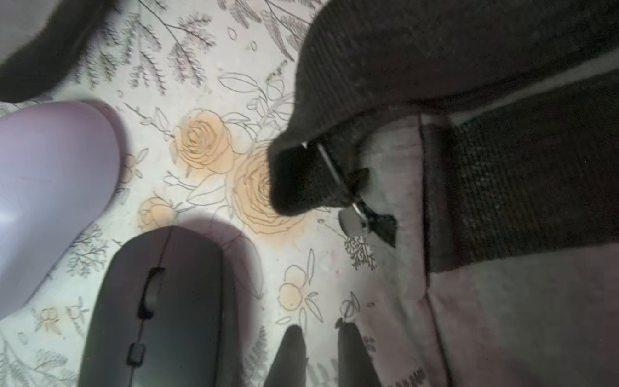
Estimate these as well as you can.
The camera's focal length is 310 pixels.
Operator: Distance from camera to the surface at (366, 367): does it exceed 40 millimeters?
(1) No
(2) Yes
Robot: 2
Operator: The surface at (91, 72) is how far from the surface at (366, 367)?
(1) 104 millimeters
(2) 183 millimeters
(3) 322 millimeters
(4) 567 millimeters
Robot: 2
Operator: Give the depth of the surface at (203, 107) relative to the camera.
(1) 149 millimeters
(2) 76 millimeters
Robot: 1
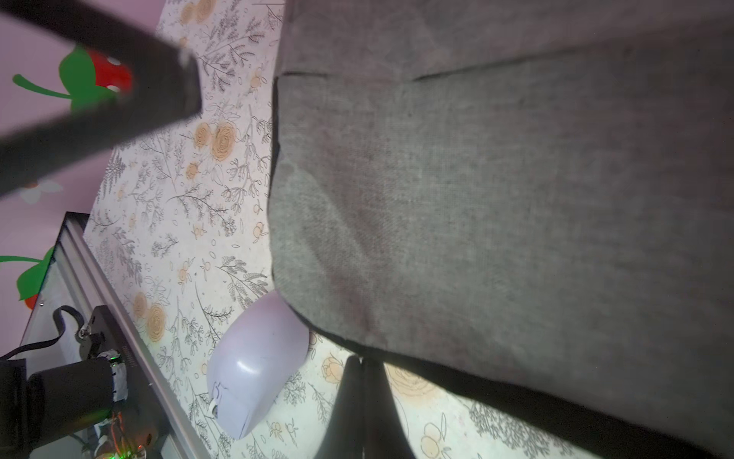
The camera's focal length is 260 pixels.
Operator: Distance from camera to the surface at (250, 440): does it exceed 300 millimeters?
(1) Yes
(2) No
Robot: 2
Operator: The surface at (250, 440) is how far from the surface at (241, 354)?
(1) 40 millimeters
(2) 87 millimeters
(3) 190 millimeters
(4) 19 millimeters
Robot: 2
Operator: Give the depth of the surface at (166, 246) relative to the camera.
(1) 299 millimeters
(2) 546 millimeters
Robot: 1
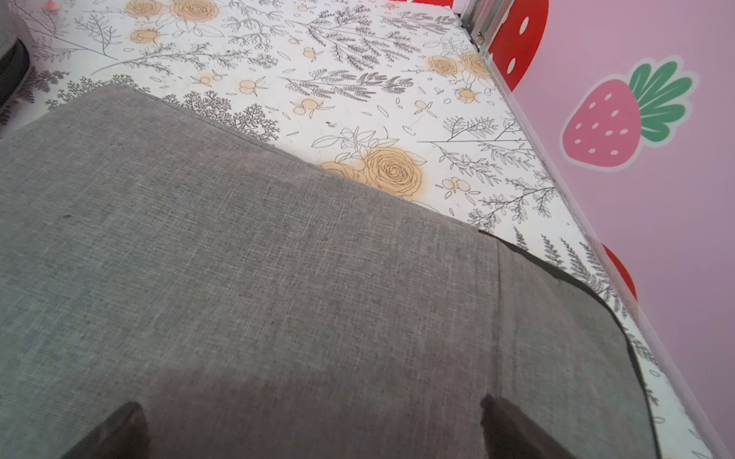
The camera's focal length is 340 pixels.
Operator: Distance from camera to the surface at (614, 400): does it exceed 80 millimeters?
(1) Yes
(2) No
Robot: 1
Operator: The surface at (614, 400) is how far from the surface at (566, 44)?
(1) 171 millimeters
(2) 309 millimeters
Robot: 2
Operator: Give the depth of the surface at (335, 293) relative to the camera.
(1) 136 millimeters
(2) 291 millimeters
Robot: 1
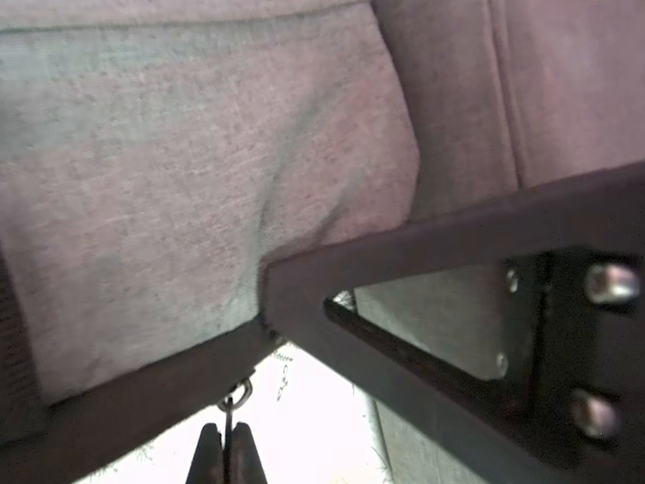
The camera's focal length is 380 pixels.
Operator: Distance from camera to the surface at (161, 262): does it exceed 200 millimeters?
(1) No
(2) Yes
Robot: 1
Operator: The surface at (236, 345) is how far from the surface at (161, 262)?
(1) 51 millimeters
(2) 16 millimeters
(3) 28 millimeters
(4) 94 millimeters
Robot: 3
Operator: Give the depth of the surface at (174, 247) relative to the camera.
(1) 83 millimeters
(2) 140 millimeters
Robot: 1
